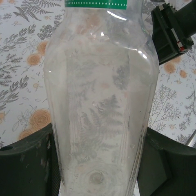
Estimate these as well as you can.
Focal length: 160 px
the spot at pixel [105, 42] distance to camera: 7.2 centimetres
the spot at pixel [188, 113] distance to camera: 37.4 centimetres
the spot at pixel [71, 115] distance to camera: 8.4 centimetres
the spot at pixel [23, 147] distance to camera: 7.4 centimetres
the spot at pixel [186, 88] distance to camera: 39.7 centimetres
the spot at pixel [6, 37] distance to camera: 37.1 centimetres
